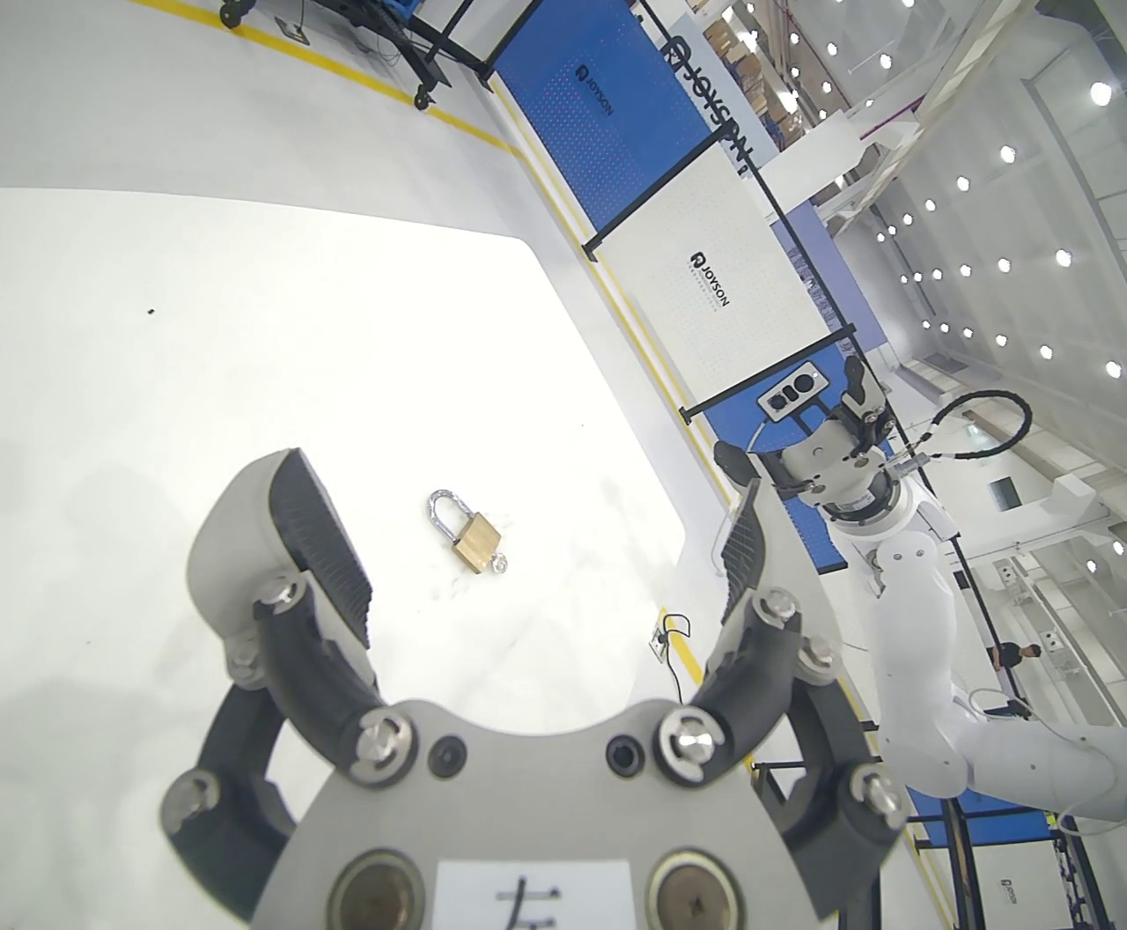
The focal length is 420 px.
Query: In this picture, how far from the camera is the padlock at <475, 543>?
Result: Roughly 368 millimeters.
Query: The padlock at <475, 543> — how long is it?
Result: Roughly 96 millimeters.
